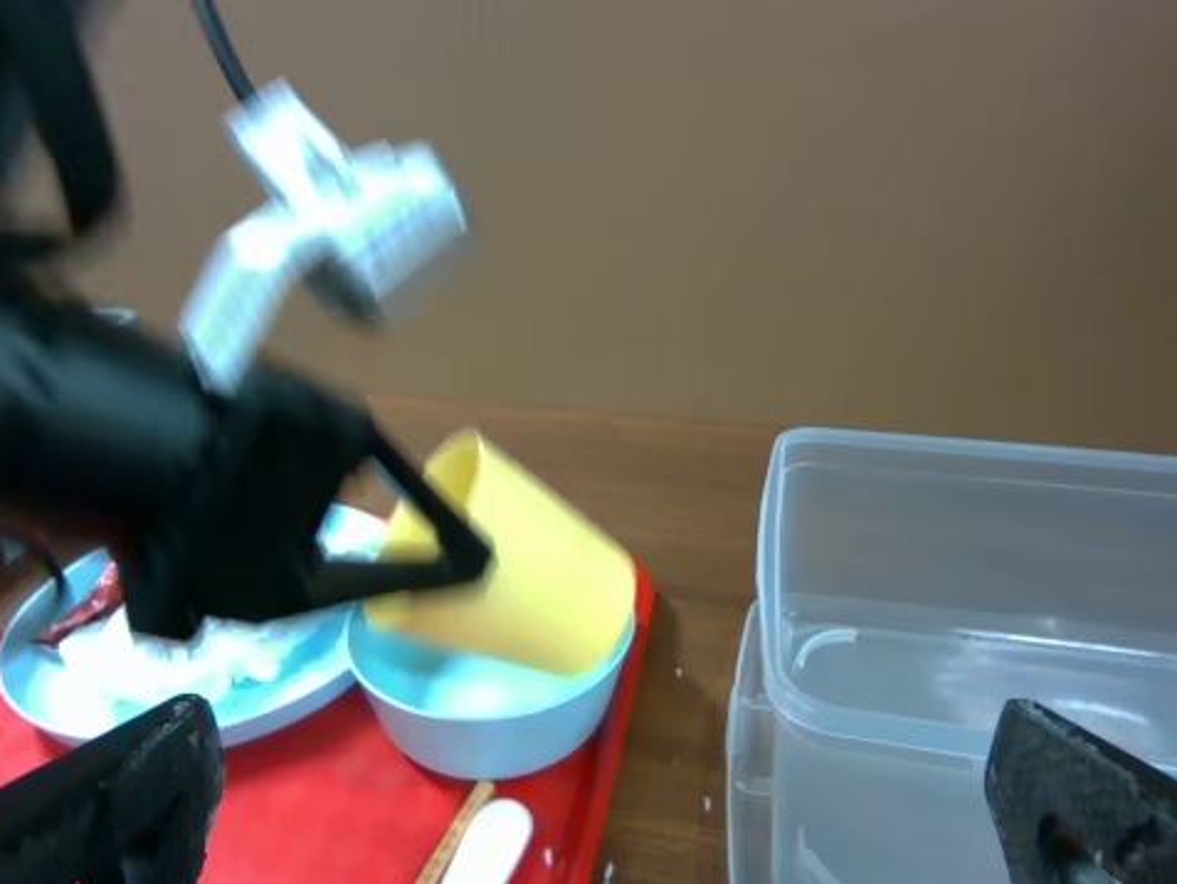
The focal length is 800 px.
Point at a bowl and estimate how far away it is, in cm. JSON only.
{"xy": [489, 717], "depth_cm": 29.3}
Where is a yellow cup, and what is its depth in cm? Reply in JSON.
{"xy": [544, 616], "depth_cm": 30.5}
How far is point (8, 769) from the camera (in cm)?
32.3
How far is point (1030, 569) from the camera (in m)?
0.369
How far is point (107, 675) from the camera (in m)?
0.353
